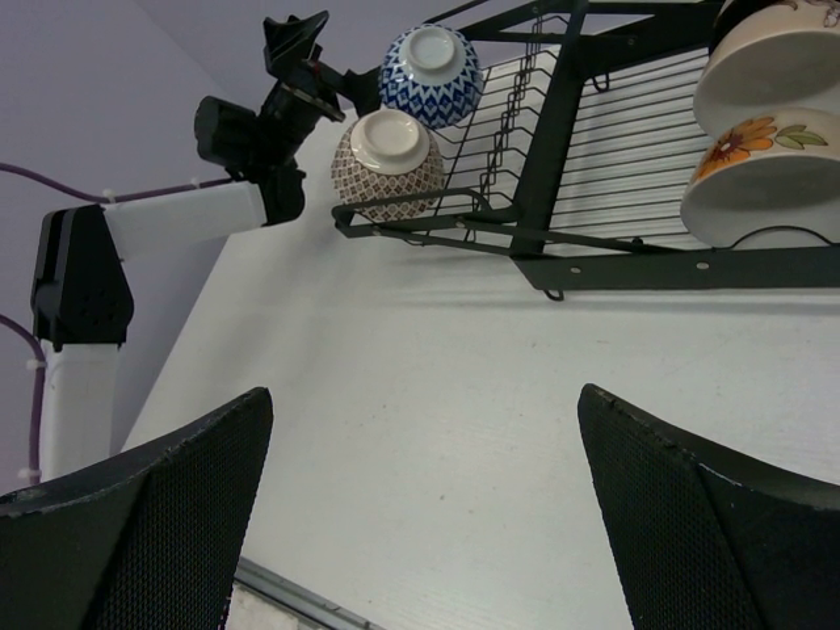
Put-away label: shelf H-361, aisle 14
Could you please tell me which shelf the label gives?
Shelf H-361

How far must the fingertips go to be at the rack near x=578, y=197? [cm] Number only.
42.8

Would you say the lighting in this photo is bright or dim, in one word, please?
Dim

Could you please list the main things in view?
Bowls, cups, a dish rack, a robot arm, gripper fingers and a white table

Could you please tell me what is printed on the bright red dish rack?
The dish rack is black rather than bright red, and no print is visible on it.

